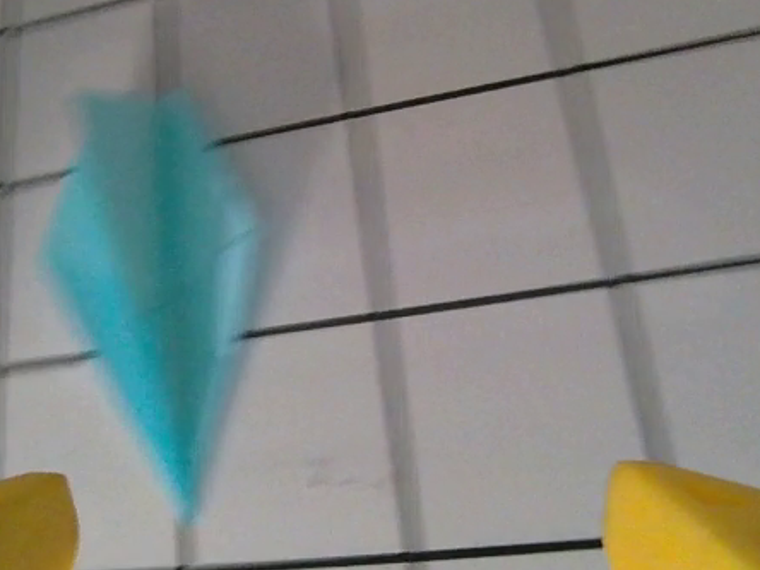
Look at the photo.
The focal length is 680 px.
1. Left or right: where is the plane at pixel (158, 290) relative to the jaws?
Left, I think.
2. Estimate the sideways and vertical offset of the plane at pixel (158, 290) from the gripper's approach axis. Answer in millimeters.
Go 77 mm to the left and 80 mm down.
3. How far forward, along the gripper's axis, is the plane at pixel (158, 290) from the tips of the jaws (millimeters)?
About 203 mm.
